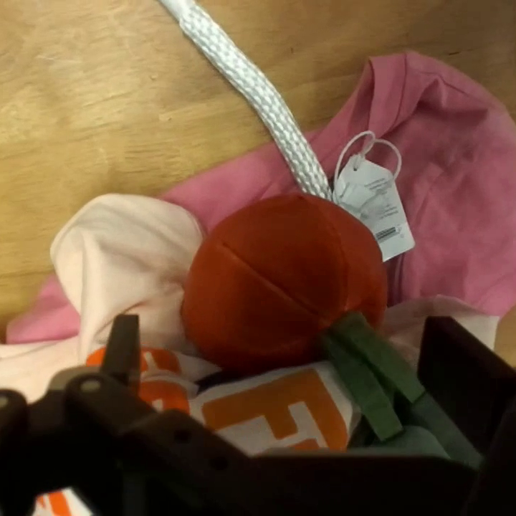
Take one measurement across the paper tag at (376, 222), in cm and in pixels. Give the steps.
Real span ~ 5.2 cm
Opposite edges: (353, 155), (390, 259)
Span in the image = sqrt((390 - 353)**2 + (259 - 155)**2) = 110 px
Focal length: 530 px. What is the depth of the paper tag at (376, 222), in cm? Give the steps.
Distance from the camera = focal length * real span / span in the image = 530 * 5.2 / 110 = 25.1 cm
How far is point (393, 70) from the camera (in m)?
0.230
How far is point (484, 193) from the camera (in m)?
0.243
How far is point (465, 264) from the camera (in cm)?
25.2
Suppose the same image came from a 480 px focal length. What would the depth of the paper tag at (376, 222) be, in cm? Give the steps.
Distance from the camera = focal length * real span / span in the image = 480 * 5.2 / 110 = 22.7 cm
